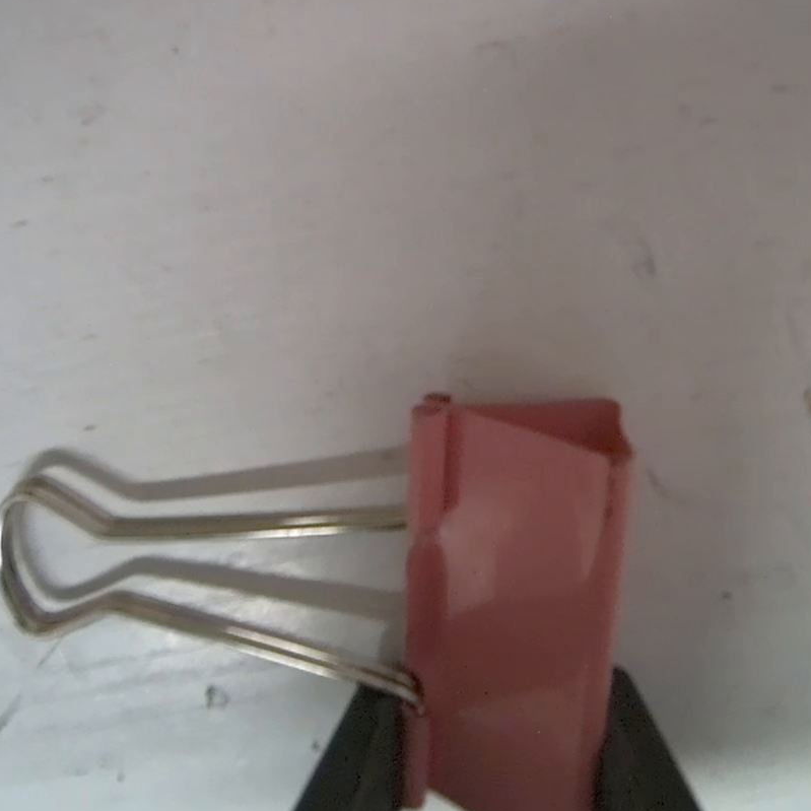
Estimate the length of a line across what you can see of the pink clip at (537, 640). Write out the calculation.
Actual span ≈ 2.5 cm
Edges: (407, 632), (612, 645)
Span in pixels = √((612 - 407)² + (645 - 632)²) = 205 px
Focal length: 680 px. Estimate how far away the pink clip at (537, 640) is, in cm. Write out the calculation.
Depth = focal length · actual span / span in pixels = 680 · 2.5 / 205 = 8.3 cm
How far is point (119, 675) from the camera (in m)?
0.097
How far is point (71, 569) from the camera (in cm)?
9.4
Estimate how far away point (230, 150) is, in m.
0.083
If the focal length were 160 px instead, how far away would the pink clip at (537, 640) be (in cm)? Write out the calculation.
Depth = focal length · actual span / span in pixels = 160 · 2.5 / 205 = 2.0 cm
